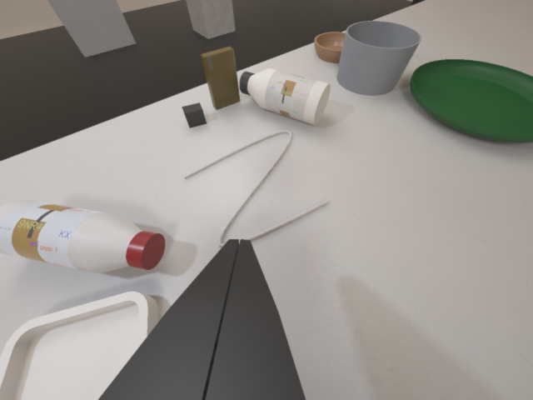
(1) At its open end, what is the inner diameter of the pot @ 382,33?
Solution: 10.2 cm
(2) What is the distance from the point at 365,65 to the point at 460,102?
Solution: 15.7 cm
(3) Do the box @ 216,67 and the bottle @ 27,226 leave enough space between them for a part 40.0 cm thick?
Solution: no
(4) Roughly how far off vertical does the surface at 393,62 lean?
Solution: 3 deg
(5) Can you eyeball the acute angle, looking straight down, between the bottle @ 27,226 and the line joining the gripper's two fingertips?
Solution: 9 deg
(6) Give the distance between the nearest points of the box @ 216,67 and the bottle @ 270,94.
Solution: 0.5 cm
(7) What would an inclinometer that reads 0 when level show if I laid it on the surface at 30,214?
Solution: 11 deg
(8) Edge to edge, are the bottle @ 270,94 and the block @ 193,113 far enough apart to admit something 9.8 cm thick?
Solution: no
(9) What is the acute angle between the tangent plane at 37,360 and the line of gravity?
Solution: 90 deg
